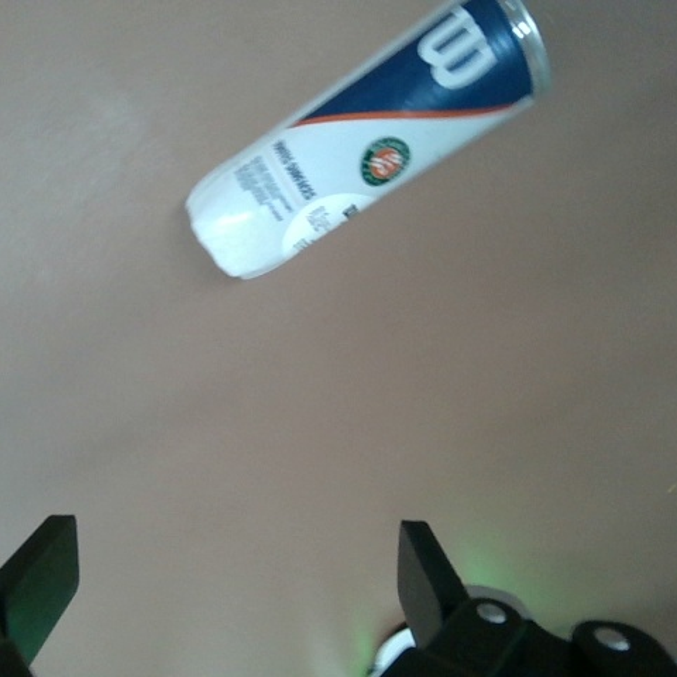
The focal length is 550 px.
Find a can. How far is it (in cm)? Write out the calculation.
Pixel: (468, 66)
Edges: (199, 238), (535, 25)
Size in the image = √((535 - 199)² + (238 - 25)²) = 398 px
Real size ≈ 21.3 cm
Distance from the camera = focal length · real size / size in the image = 550 · 21.3 / 398 = 29.4 cm
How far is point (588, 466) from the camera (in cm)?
50.0
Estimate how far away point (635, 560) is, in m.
0.558
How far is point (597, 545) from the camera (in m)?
0.548
